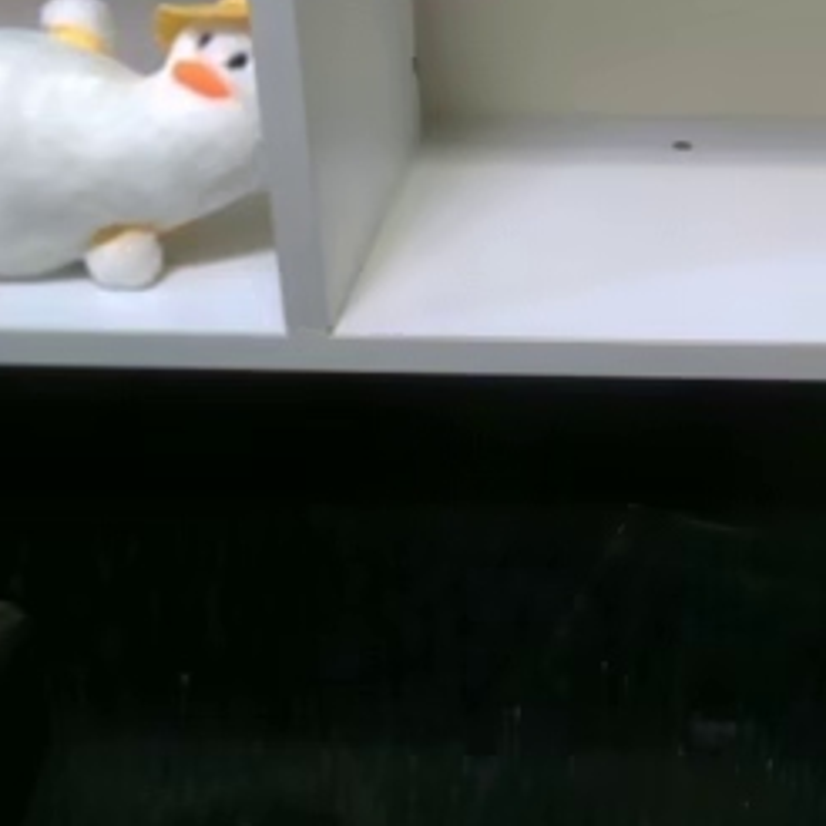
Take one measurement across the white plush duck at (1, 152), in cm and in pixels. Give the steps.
Actual span ≈ 7.3 cm
Opposite edges: (1, 31), (1, 277)
Span in pixels = 277 - 31 = 246 px
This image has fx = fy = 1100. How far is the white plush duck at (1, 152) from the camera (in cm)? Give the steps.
Distance = focal length * actual span / span in pixels = 1100 * 7.3 / 246 = 32.6 cm
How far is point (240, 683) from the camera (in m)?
0.320
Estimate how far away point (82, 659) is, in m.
0.328
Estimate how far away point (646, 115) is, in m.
0.471
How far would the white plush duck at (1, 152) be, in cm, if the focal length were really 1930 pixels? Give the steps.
Distance = focal length * actual span / span in pixels = 1930 * 7.3 / 246 = 57.3 cm
